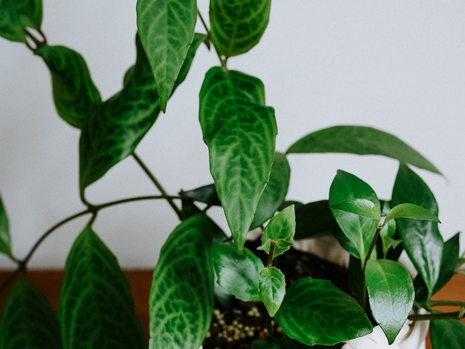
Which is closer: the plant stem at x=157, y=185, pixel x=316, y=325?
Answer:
Pixel x=316, y=325 is in front.
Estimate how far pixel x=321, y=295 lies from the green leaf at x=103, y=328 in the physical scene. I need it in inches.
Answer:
Roughly 5.5 inches.
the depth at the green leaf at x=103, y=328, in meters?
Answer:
It's roughly 0.477 meters from the lens.
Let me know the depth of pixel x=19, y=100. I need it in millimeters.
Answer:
Somewhere near 638 millimeters.
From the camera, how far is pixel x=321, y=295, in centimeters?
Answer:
I'd estimate 41.8 centimeters.
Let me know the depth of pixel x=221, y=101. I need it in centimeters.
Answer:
Estimated at 41.0 centimeters.
